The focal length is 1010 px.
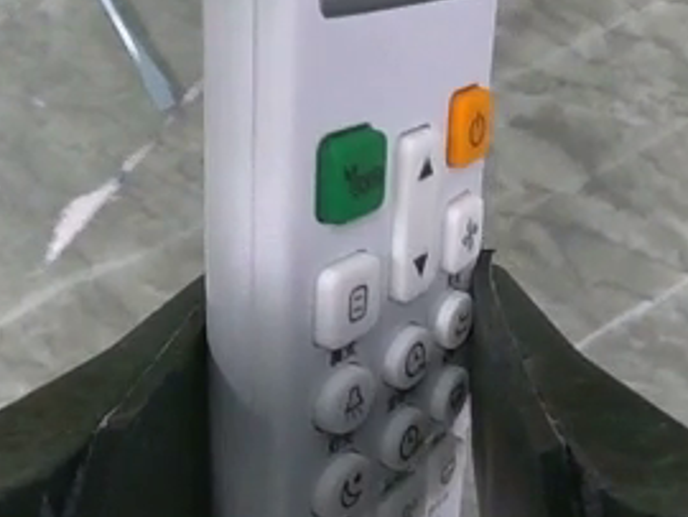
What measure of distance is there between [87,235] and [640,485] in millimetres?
212

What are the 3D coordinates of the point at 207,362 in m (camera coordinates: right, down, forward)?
(-0.016, 0.012, 0.119)

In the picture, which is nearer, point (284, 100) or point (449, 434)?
point (284, 100)

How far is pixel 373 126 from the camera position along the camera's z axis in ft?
0.383

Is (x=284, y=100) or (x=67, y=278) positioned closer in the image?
(x=284, y=100)

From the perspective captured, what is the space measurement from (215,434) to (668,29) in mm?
211

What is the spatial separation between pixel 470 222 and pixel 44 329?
0.520 feet

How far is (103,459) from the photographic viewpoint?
8.2 cm

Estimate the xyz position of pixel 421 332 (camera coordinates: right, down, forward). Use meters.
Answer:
(0.010, 0.010, 0.134)

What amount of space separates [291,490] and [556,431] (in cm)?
4.7

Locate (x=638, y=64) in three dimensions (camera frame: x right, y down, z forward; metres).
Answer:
(0.084, -0.055, 0.280)

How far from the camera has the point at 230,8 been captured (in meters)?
0.103

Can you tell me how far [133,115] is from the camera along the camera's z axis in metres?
0.262

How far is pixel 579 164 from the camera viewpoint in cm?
28.0

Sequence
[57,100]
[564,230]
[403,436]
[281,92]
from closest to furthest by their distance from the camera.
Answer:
[281,92], [403,436], [57,100], [564,230]

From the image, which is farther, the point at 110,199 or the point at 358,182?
the point at 110,199

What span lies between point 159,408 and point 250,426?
0.079 feet

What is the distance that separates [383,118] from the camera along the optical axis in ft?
0.387

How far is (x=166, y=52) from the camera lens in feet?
0.860

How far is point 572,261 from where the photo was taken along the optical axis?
28.1 centimetres

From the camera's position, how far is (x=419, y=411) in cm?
14.0

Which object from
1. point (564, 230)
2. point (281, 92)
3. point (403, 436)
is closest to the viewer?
point (281, 92)
